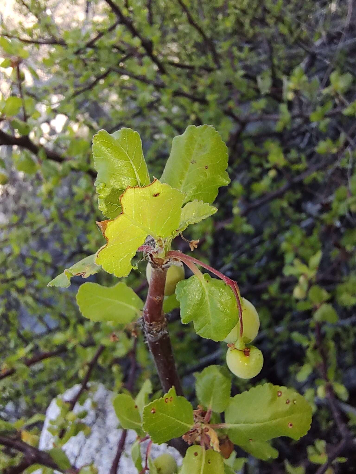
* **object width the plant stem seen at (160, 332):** 0.8 cm
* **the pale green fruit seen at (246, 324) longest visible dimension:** 1.5 cm
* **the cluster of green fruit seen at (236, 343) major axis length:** 5.1 cm
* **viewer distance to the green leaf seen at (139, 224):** 14.7 cm
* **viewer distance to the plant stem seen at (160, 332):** 17.5 cm
